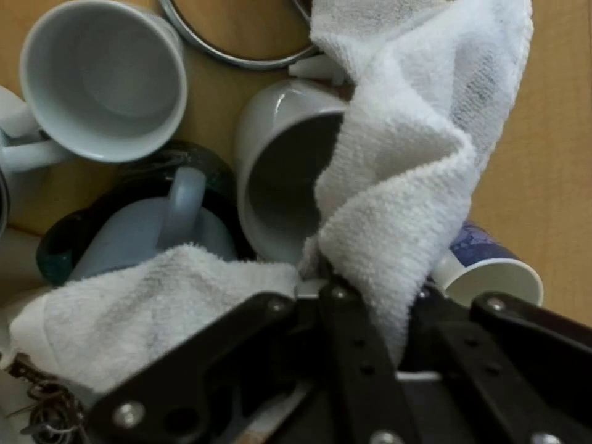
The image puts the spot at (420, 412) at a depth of 8.9 cm.
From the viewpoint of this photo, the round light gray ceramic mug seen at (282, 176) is 33.2 cm away.
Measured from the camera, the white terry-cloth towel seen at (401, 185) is 13.1 cm away.
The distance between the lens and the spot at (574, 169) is 38.0 cm.
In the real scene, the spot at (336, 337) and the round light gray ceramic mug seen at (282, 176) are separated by 23.9 cm, point to point.
